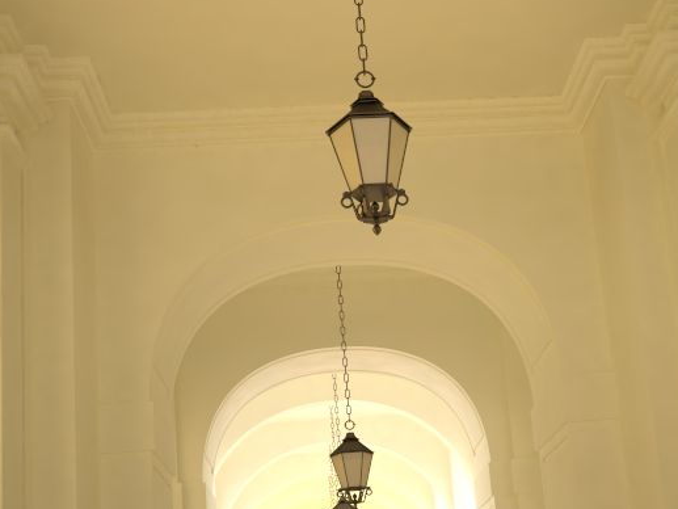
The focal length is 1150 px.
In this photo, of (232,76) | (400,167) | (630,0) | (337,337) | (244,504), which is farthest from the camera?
(244,504)

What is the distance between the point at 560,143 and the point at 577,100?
19.3 inches

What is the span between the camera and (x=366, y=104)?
6784 millimetres

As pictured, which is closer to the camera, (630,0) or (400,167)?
(400,167)

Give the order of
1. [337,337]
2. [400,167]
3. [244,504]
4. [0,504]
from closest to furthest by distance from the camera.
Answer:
[400,167], [0,504], [337,337], [244,504]

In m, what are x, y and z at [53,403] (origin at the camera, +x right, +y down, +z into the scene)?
(-2.17, 1.14, 8.85)

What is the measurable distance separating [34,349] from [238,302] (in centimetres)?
600

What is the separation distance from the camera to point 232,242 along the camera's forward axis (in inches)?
410

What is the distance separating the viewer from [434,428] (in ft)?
64.5

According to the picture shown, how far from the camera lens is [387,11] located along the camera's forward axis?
363 inches

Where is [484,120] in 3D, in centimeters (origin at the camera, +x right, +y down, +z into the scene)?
(135, -123, 1071)

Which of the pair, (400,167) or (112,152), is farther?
(112,152)

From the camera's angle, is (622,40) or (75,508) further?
(622,40)

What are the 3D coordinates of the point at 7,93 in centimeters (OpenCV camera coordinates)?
(-244, -116, 886)

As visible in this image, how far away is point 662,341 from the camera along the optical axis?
907 cm

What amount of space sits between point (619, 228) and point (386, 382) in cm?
1069

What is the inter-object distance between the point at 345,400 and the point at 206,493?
19.8 feet

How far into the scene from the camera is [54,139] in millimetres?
9597

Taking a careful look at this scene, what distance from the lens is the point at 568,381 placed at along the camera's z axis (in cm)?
995

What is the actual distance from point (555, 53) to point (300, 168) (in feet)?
8.13

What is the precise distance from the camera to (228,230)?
10.4m

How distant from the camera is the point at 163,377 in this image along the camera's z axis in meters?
10.7

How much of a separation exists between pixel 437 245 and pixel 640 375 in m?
2.62
